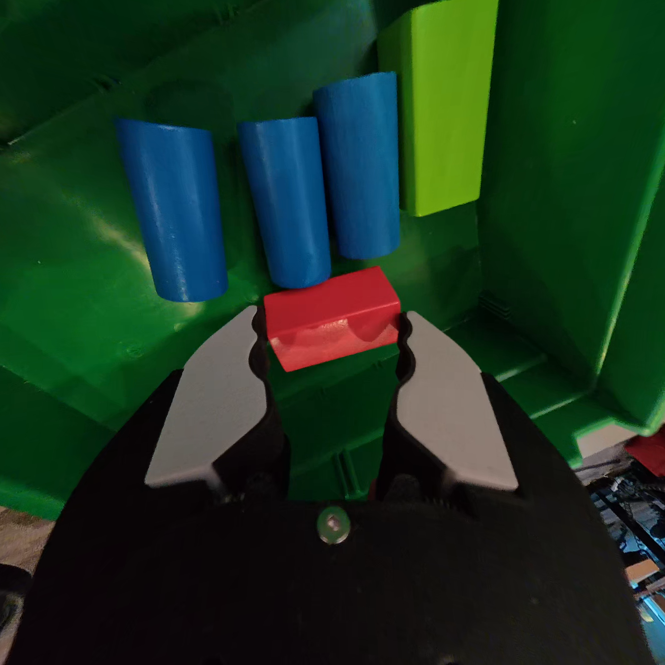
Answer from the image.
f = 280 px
Query: Report the depth value at the surface at x=274, y=378.
Result: Maybe 193 mm.
Query: how far the surface at x=104, y=299 from the surface at x=278, y=236
Result: Close to 97 mm.
Query: How far is the surface at x=36, y=183 located from the surface at x=74, y=380?
Result: 103 mm or so.
Query: What is the depth value of the surface at x=278, y=236?
Result: It's 114 mm away.
Query: Checking: how far is the surface at x=550, y=384 from my camera right now?
Result: Roughly 154 mm.
Query: Please compute the straight-line distance between the surface at x=550, y=384 and the surface at x=274, y=378.
Result: They're about 165 mm apart.
